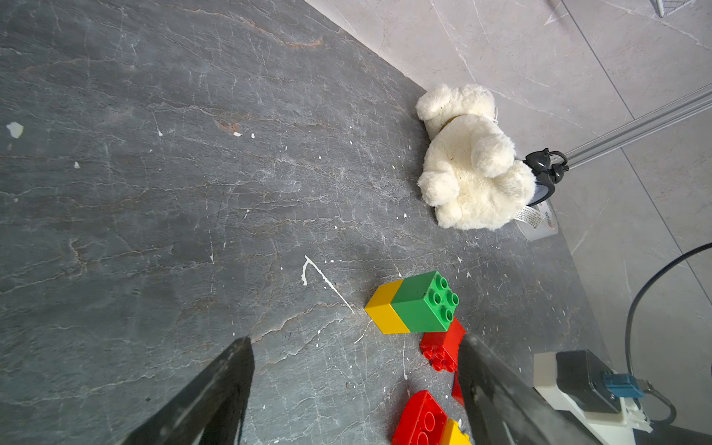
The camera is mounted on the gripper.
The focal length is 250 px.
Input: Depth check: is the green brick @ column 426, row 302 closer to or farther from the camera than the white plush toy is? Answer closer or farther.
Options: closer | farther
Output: closer
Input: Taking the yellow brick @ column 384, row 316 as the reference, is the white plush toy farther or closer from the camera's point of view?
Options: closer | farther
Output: farther
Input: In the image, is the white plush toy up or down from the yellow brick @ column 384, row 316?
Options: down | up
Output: up
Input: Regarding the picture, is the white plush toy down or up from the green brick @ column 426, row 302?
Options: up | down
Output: up
